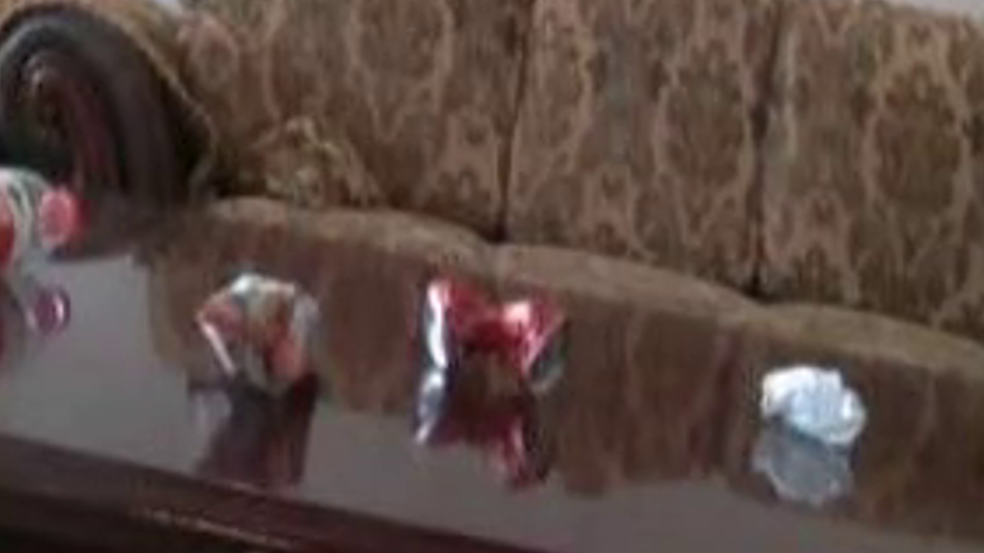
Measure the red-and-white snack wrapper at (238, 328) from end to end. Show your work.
Real span: about 7.4 cm
Endpoints: (196, 322), (313, 341)
Span in pixels = sqrt((313 - 196)^2 + (341 - 322)^2) = 119 px
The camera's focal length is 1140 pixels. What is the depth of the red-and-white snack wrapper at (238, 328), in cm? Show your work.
Depth = focal length * real span / span in pixels = 1140 * 7.4 / 119 = 70.9 cm
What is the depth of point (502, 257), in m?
2.053
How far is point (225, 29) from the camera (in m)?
2.002
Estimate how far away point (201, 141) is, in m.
1.902
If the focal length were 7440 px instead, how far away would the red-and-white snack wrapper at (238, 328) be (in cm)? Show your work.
Depth = focal length * real span / span in pixels = 7440 * 7.4 / 119 = 462.7 cm
